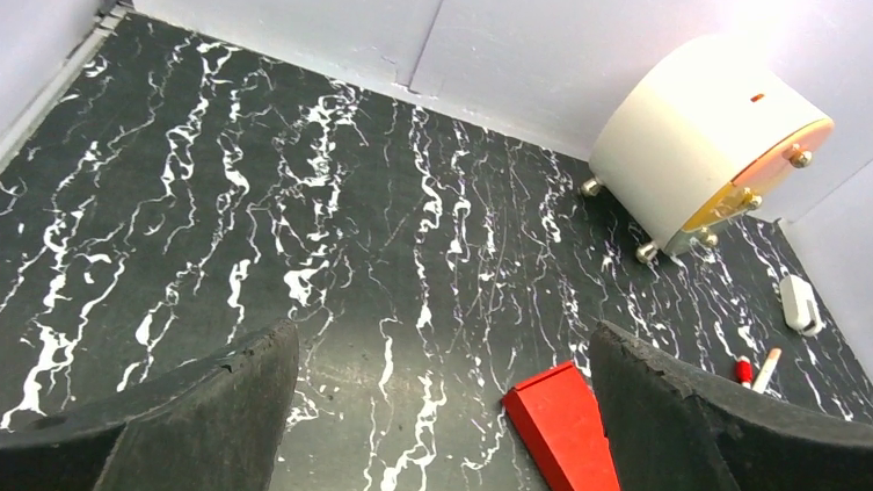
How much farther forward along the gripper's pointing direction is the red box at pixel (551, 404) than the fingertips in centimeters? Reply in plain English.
Moving straight along its axis, the tool tip reaches the level of the red box after 11.8 cm.
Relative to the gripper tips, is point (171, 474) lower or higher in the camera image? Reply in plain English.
In the camera image, point (171, 474) appears lower than the gripper tips.
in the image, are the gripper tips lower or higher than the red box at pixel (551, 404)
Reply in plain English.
The gripper tips are higher in the image.
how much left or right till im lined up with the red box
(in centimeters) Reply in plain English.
Centering the tool tip on the red box calls for a sideways translation of 9.5 cm right.
